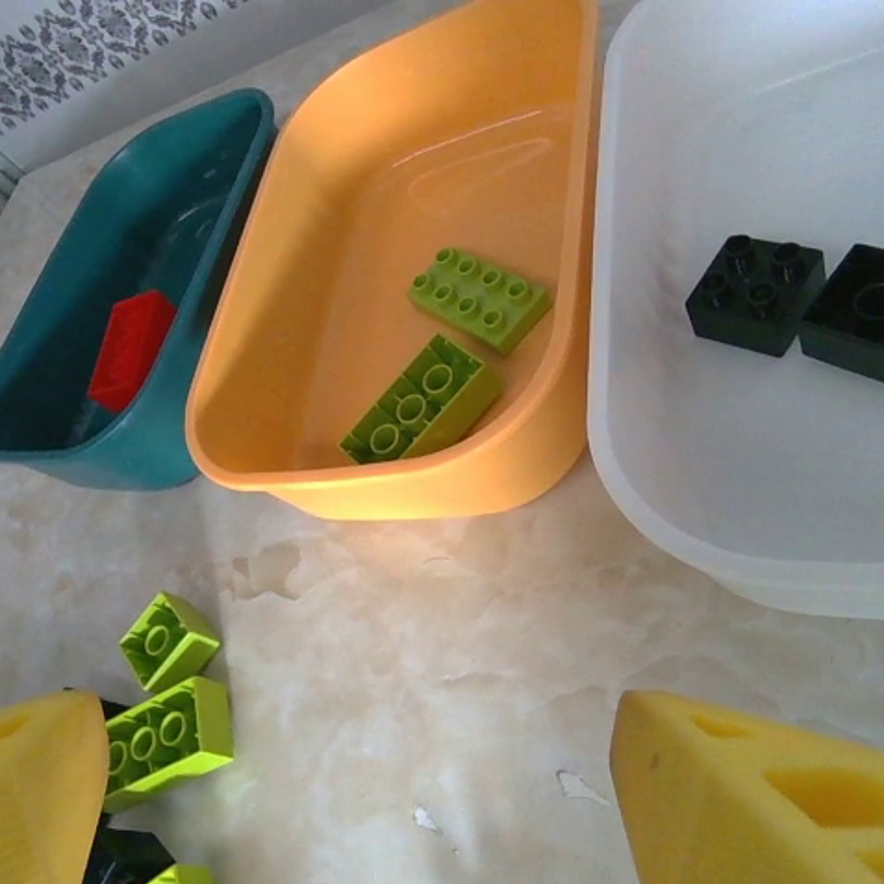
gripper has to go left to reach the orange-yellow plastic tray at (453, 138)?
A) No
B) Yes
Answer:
A
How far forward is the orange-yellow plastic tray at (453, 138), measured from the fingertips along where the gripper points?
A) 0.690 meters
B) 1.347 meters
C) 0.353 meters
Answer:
C
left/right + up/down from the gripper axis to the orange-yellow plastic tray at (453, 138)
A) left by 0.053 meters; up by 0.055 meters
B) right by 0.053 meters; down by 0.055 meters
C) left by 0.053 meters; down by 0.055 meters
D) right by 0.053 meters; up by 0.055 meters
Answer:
D
